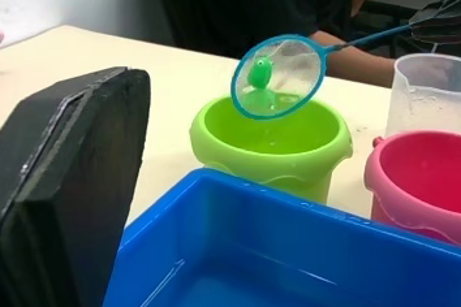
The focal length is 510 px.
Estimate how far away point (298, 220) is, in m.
0.304
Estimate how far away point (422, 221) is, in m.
0.293
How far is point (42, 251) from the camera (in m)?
0.061
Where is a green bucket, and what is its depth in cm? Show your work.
Pixel: (288, 165)
Edge pixels: (200, 113), (342, 160)
Size in pixels = √((342 − 200)² + (160 − 113)²) = 150 px
Real size ≈ 10.8 cm
Depth = focal length × real size ÷ size in pixels = 510 × 10.8 ÷ 150 = 36.7 cm
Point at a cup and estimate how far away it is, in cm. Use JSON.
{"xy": [421, 103], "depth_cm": 36.8}
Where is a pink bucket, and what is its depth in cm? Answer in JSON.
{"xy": [442, 168], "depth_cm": 35.3}
